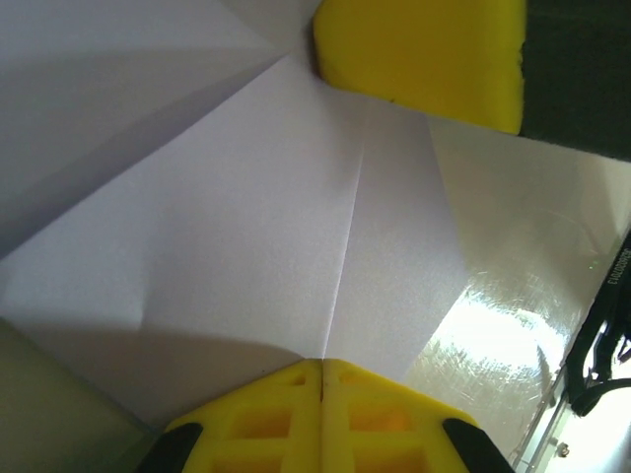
How far apart, point to point, are the surface at (330, 49) and the surface at (178, 242), in centimetres? Just the number.
4.4

From where this photo was taken, how far away is the surface at (438, 277), in centimetres? Just the number.
12.6

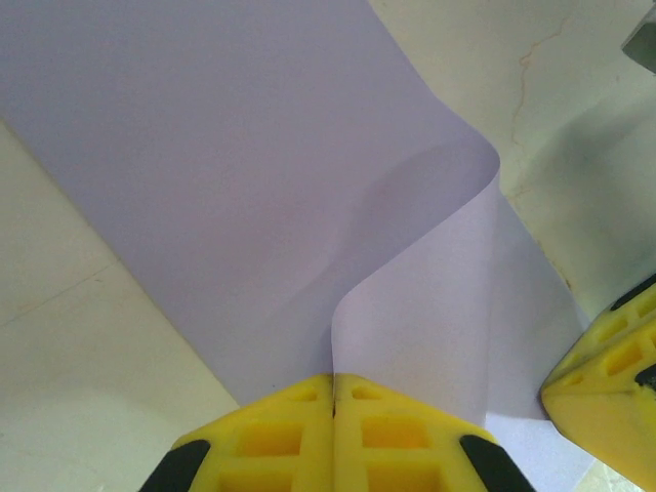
How far apart, point to point, are the surface at (414, 330) and the surface at (465, 443), in centimetres? Just the number.
5.3

From where this photo was taken, how far away is the surface at (567, 272), in centimetres? Just the number.
13.2

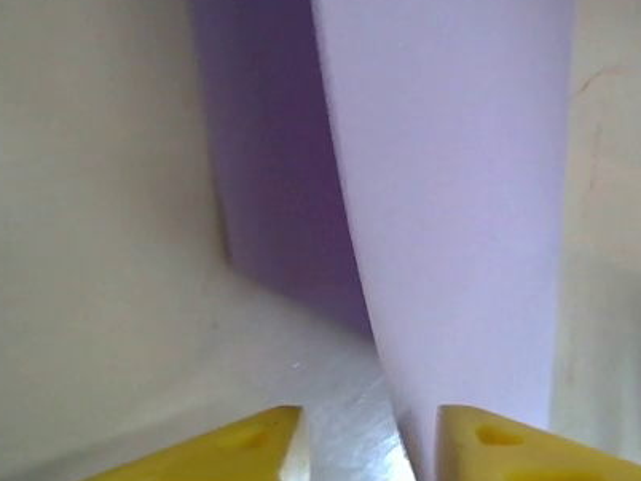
How far apart, point to point, are the surface at (571, 340) and the surface at (445, 274), in centimetres? Just the number.
9.7

From where this photo was taken, how far away is the surface at (445, 274), in centimetres? Just the number.
14.1

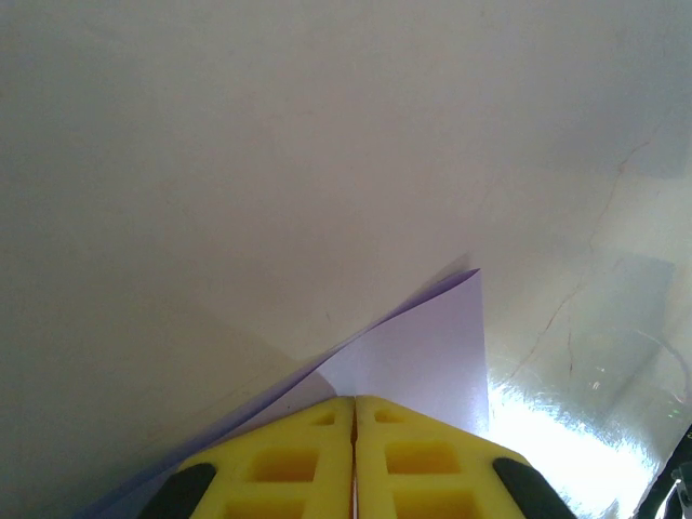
How far apart, point to point, are the surface at (213, 336) and the surface at (355, 338), in centimetres? Just the number.
3.1

From where this photo was taken, how far away is the surface at (178, 102), in centimetres? Just the number.
5.8

